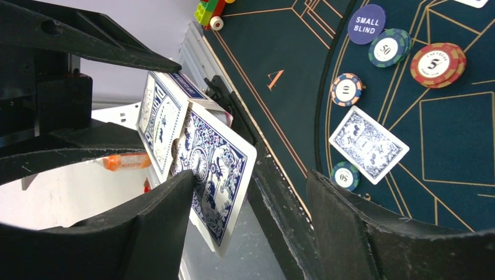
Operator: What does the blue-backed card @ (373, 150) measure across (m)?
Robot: A gripper closing on the blue-backed card @ (373, 150) needs an opening of about 0.061 m.
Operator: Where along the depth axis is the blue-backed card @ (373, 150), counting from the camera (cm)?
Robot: The camera sees the blue-backed card @ (373, 150) at a depth of 32.0 cm.
